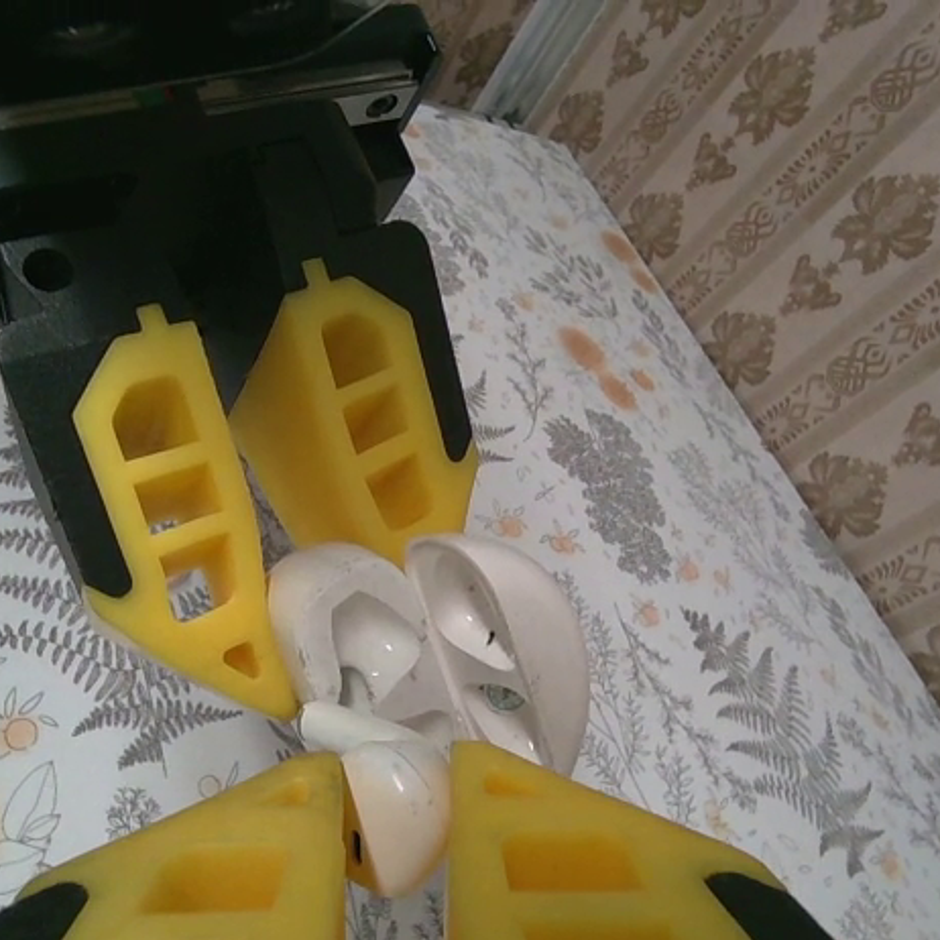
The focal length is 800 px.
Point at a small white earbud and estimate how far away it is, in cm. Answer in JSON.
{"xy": [397, 778], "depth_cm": 8.4}
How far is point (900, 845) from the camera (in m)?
0.434
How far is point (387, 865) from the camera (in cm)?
8.4
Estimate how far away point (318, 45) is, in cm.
12.4
